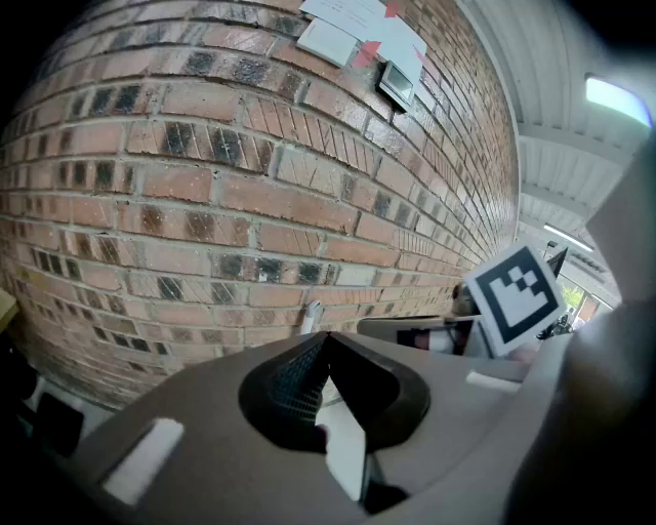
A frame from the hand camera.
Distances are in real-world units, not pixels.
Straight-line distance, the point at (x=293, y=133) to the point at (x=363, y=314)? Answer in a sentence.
The Euclidean distance from the point at (x=293, y=133) to the point at (x=363, y=314) measures 0.480 metres.

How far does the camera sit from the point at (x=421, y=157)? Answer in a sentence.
The point at (x=421, y=157) lies at roughly 0.302 metres from the camera.

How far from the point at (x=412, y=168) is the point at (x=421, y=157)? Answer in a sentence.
The distance separating the point at (x=421, y=157) and the point at (x=412, y=168) is roughly 0.048 metres.

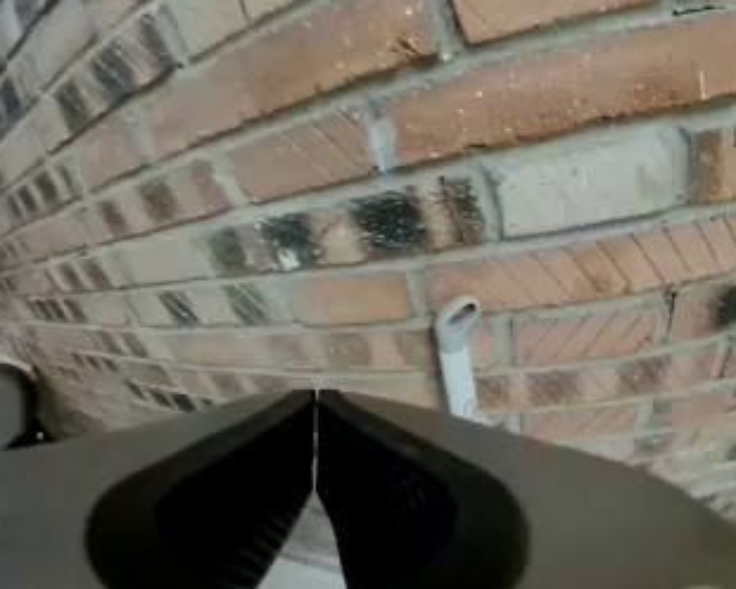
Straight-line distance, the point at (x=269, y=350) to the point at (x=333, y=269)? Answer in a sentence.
The Euclidean distance from the point at (x=269, y=350) to the point at (x=333, y=269) measures 0.138 metres.

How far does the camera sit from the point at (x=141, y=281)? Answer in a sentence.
The point at (x=141, y=281) lies at roughly 0.358 metres from the camera.

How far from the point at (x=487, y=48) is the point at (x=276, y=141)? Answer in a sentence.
The distance separating the point at (x=276, y=141) and the point at (x=487, y=48) is roughly 0.146 metres.

